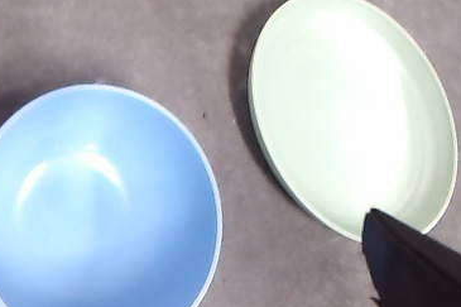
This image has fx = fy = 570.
Estimate depth: the plate at pixel 353,109. Answer in a sentence.
=> Measured from the camera, the plate at pixel 353,109 is 46.2 centimetres away.
How far forward until the jaws are level with the bowl at pixel 95,220? Answer in a sentence.
=> Depth-wise, along the approach, the bowl at pixel 95,220 lies in front of the fingers by 18.9 centimetres.
Which way is the plate at pixel 353,109, left or right of the gripper jaws? Answer in a sentence.
=> To center on the plate at pixel 353,109, the arm must translate right.
Please say if the bowl at pixel 95,220 is on the left or right of the tool. Answer in a sentence.
=> For alignment with the bowl at pixel 95,220, the direction of travel is left.
